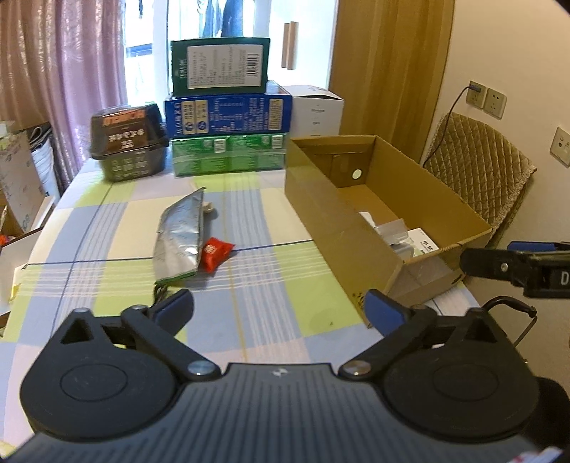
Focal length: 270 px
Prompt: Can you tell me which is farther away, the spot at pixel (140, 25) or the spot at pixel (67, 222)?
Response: The spot at pixel (140, 25).

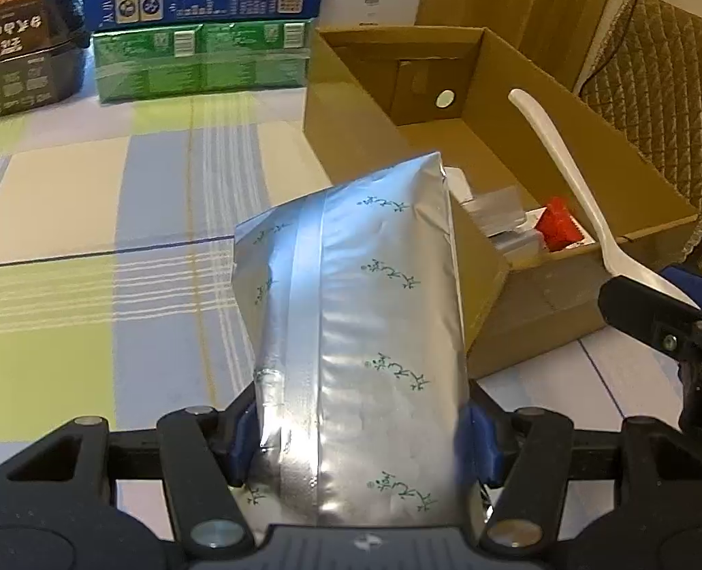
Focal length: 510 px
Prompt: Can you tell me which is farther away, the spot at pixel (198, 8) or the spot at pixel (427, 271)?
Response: The spot at pixel (198, 8).

